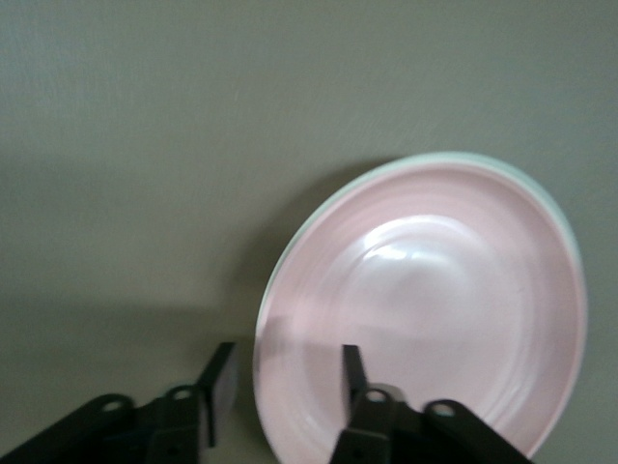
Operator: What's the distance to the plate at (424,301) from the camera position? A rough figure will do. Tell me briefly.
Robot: I'd estimate 21 cm.
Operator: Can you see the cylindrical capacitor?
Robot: No.
